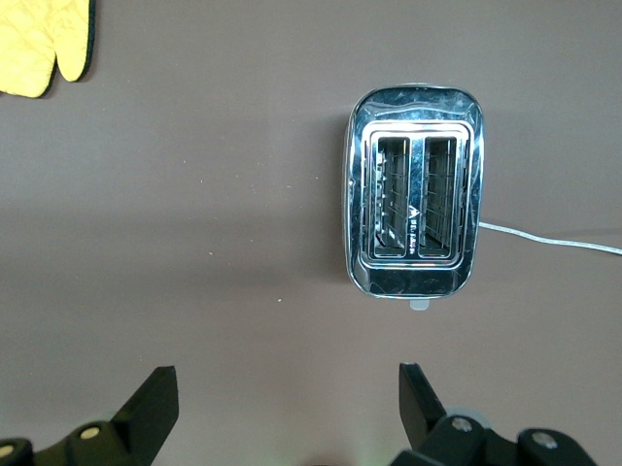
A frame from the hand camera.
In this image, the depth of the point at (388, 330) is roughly 649 millimetres.
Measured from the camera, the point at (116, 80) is 593 millimetres away.
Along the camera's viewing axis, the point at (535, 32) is 556 millimetres out.
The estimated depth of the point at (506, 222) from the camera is 606 millimetres.
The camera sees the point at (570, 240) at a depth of 607 millimetres.
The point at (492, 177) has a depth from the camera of 594 millimetres.
